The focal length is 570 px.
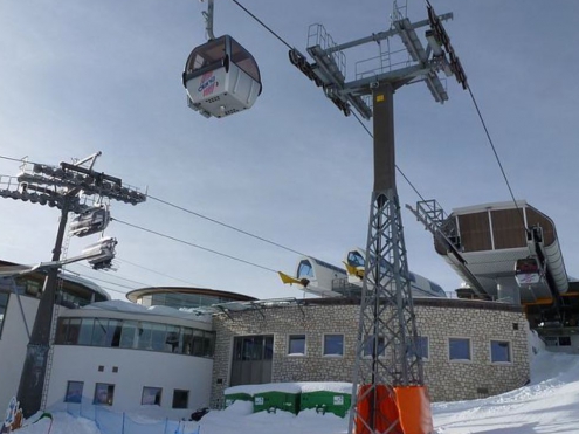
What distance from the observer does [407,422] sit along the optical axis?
1469 cm

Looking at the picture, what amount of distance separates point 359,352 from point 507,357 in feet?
51.2

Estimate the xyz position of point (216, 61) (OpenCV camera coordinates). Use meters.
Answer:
(-1.50, -3.21, 11.59)

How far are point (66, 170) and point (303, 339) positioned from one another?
16.1 meters

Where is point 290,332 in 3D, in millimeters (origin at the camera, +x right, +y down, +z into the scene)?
(54, 6408, 31494)

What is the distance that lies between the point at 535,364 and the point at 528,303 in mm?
17071

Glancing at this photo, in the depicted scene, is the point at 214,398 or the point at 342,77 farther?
the point at 214,398

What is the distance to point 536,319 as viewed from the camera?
4853 centimetres

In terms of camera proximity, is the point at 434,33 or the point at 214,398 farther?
the point at 214,398

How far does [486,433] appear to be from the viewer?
15.9 metres

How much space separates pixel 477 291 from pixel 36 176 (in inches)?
1298

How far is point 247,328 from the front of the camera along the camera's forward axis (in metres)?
33.4

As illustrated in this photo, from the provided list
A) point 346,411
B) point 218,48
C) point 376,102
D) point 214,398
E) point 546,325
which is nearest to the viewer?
point 218,48

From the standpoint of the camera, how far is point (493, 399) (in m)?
24.4

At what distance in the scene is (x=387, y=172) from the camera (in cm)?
1775

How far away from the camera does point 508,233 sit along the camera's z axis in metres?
35.0

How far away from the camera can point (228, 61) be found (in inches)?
448

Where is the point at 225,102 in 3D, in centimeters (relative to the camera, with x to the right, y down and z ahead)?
(-136, -243, 1189)

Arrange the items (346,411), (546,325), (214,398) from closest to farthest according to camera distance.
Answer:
(346,411)
(214,398)
(546,325)

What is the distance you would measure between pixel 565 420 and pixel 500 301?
47.1ft

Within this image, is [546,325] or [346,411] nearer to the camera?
[346,411]

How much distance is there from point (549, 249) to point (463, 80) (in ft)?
66.3

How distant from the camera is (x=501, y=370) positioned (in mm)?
27817
